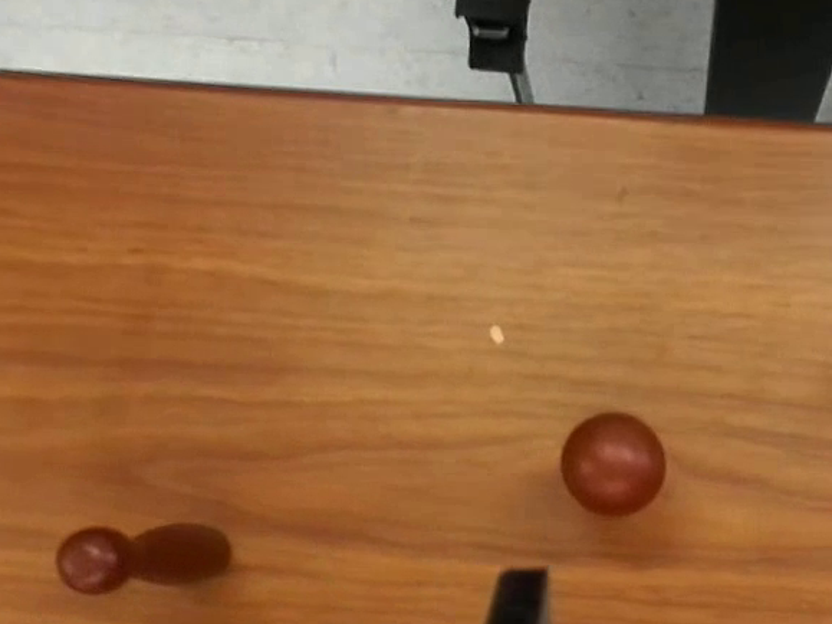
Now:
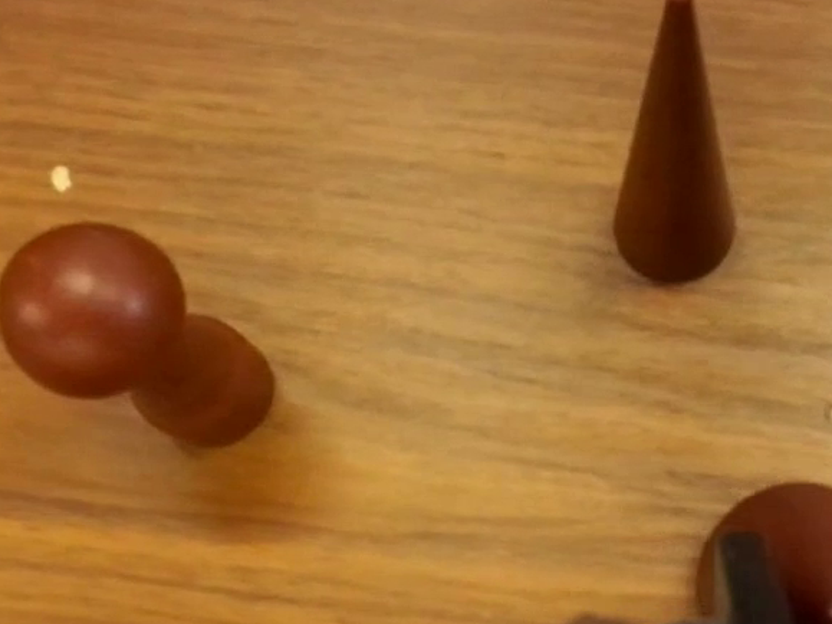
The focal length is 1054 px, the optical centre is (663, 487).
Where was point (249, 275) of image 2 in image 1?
[631, 395]
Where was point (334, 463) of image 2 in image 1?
[700, 517]
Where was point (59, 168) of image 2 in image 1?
[494, 327]
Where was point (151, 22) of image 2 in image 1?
[543, 219]
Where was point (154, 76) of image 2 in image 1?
[550, 259]
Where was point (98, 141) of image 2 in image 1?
[518, 307]
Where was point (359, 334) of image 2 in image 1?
[708, 432]
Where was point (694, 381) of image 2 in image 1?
out of view
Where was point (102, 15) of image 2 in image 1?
[508, 215]
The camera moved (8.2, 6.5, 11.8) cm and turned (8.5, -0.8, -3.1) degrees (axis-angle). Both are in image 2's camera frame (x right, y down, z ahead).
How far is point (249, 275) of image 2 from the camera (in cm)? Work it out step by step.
In image 1: (631, 395)
Lens distortion: small
Without the rotation = (631, 395) rotated by (-8.5, 0.8, 3.1) degrees = (647, 550)
Parallax in x = 647 - 249 = 398 px
Pixels from centre = 647 - 663 = -16 px
Depth = (focal length × move right - pixels from centre × move ahead) / parallax = (1054 × 8.2 - (-16) × 11.8) / 398 = (8642.8 - (-188.8)) / 398 = 8831.6 / 398 = 22.2 cm
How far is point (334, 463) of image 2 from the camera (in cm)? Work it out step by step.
In image 1: (700, 517)
Lens distortion: small
Without the rotation = (700, 517) rotated by (-8.5, 0.8, 3.1) degrees = (709, 678)
Parallax in x = 709 - 334 = 375 px
Pixels from centre = 709 - 663 = 46 px
Depth = (focal length × move right - pixels from centre × move ahead) / parallax = (1054 × 8.2 - 46 × 11.8) / 375 = (8642.8 - 542.8) / 375 = 8100 / 375 = 21.6 cm
